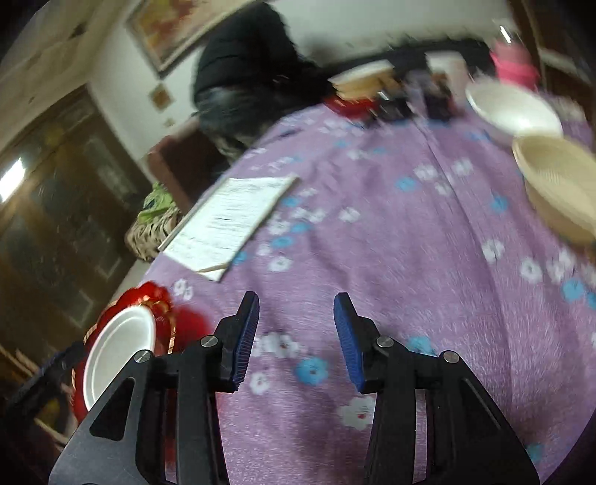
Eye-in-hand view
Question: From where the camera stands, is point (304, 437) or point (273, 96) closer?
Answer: point (304, 437)

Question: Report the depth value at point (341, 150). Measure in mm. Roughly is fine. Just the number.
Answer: 325

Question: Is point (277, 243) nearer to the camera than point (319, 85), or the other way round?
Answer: point (277, 243)

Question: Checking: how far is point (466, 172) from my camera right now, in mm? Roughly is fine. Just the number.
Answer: 183

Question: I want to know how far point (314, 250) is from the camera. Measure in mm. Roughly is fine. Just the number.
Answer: 208

